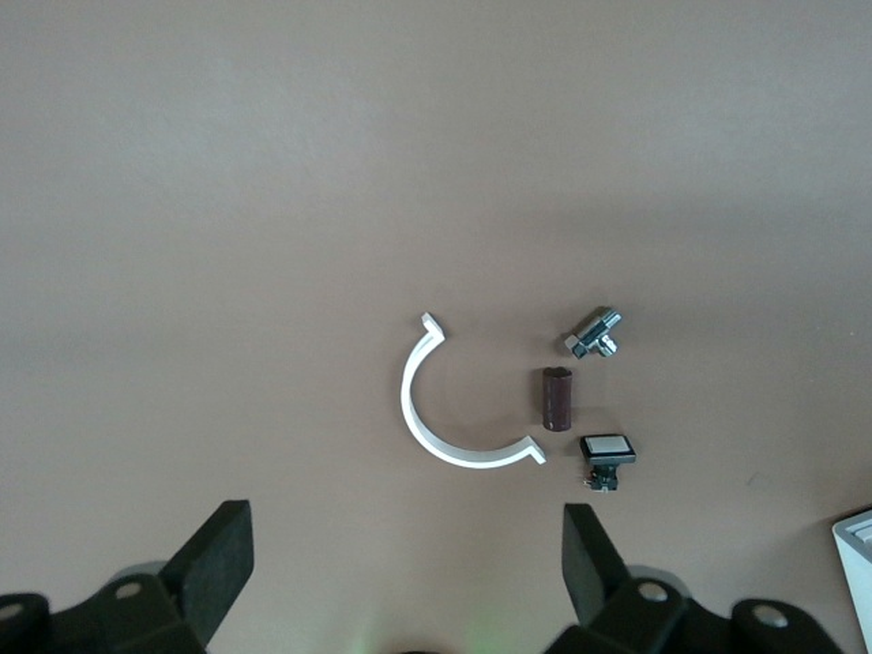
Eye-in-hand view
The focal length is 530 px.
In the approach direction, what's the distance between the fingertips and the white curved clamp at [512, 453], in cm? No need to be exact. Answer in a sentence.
Measured along the approach axis, the fingertips are short of the white curved clamp at [512, 453] by 39 centimetres.
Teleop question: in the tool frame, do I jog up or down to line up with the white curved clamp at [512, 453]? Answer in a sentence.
In the tool frame, pointing straight at the white curved clamp at [512, 453] requires the gripper to move down.
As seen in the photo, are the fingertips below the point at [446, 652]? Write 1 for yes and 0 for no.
0.
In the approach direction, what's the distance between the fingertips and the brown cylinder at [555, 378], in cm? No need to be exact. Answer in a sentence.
Measured along the approach axis, the fingertips are short of the brown cylinder at [555, 378] by 36 centimetres.
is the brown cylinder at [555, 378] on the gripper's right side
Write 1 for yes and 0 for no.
1
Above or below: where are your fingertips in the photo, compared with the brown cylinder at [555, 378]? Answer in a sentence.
In the photo, the fingertips are below the brown cylinder at [555, 378].
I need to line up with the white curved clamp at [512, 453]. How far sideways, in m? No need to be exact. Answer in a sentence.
With respect to the gripper tips, the lateral displacement of the white curved clamp at [512, 453] is 0.09 metres to the right.
